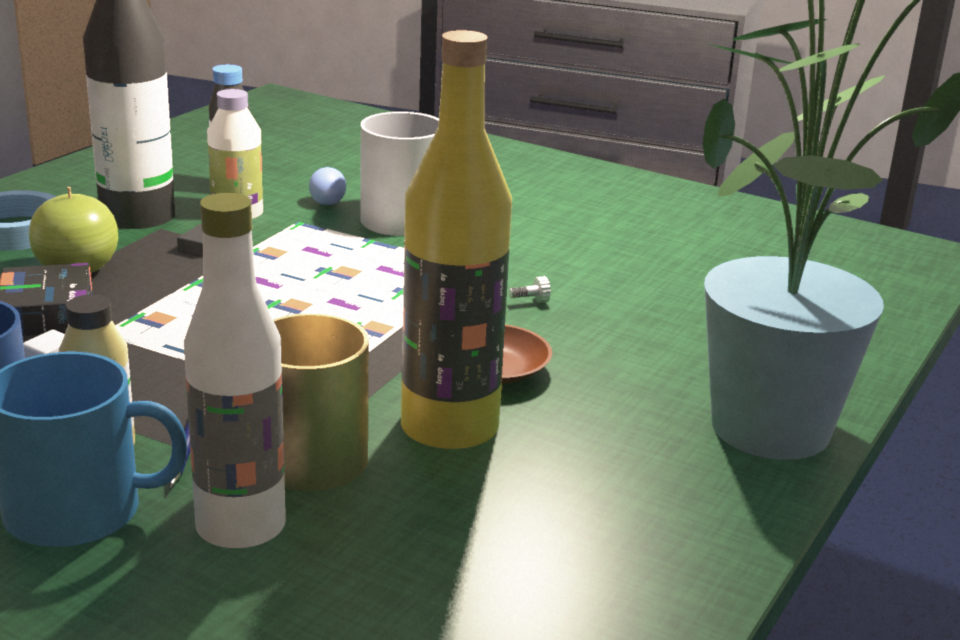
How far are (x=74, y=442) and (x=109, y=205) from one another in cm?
54.1

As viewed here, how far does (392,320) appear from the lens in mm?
1164

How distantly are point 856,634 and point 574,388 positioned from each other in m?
0.869

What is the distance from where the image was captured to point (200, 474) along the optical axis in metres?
0.844

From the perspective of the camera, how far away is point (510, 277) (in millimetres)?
1258

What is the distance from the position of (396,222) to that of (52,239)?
33.7cm

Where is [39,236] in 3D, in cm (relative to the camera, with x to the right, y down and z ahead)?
(-39.5, -7.5, 117.9)

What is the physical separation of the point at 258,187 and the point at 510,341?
1.245 feet

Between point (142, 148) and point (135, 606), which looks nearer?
point (135, 606)

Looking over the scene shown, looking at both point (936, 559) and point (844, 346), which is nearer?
point (844, 346)

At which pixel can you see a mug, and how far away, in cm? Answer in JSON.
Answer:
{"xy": [323, 400], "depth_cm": 89.1}

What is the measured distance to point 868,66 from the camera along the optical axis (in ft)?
2.874

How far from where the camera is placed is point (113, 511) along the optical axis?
2.834 feet

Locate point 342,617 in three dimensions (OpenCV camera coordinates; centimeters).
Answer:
(-8.4, 18.2, 80.3)

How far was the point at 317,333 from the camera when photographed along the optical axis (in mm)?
956

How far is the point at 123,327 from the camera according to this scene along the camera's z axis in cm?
113.0

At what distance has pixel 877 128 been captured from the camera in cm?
90.9

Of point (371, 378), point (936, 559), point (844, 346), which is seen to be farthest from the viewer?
point (936, 559)
